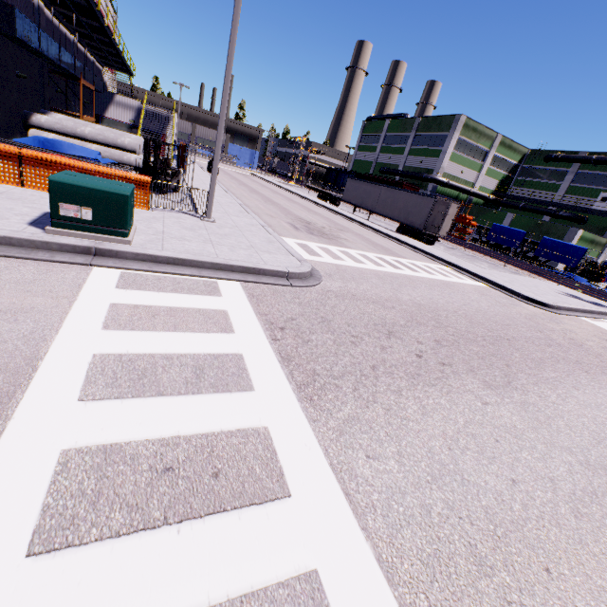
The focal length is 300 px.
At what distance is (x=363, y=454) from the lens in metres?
3.44

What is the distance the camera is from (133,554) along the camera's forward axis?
6.92 ft

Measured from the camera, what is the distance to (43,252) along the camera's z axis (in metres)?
5.74

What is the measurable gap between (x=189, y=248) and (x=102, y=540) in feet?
21.2

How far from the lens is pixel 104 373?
3.53m

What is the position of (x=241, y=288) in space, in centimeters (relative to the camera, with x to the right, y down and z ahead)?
(-140, -33, 684)

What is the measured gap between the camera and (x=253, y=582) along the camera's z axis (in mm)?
2141

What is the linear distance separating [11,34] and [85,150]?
4.74 meters

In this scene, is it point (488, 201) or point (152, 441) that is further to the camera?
point (488, 201)

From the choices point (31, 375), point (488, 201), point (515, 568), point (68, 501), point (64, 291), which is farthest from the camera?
point (488, 201)

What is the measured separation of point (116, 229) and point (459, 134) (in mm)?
48680

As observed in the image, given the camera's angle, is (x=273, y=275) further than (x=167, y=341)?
Yes

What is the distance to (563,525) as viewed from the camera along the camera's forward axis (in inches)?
129

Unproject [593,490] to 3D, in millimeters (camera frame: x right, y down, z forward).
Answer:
(3711, 2399, 3887)

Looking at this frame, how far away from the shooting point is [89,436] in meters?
2.79

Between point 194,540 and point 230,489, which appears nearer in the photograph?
point 194,540

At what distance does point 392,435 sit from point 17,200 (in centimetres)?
990

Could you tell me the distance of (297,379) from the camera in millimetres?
4367

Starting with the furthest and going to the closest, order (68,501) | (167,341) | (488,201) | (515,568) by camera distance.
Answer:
(488,201), (167,341), (515,568), (68,501)

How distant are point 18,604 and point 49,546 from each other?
0.30 meters

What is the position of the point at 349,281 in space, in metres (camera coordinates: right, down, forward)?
(1.47, -0.71, 9.67)

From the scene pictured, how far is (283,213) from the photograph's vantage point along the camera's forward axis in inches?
785

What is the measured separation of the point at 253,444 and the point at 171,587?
129 cm
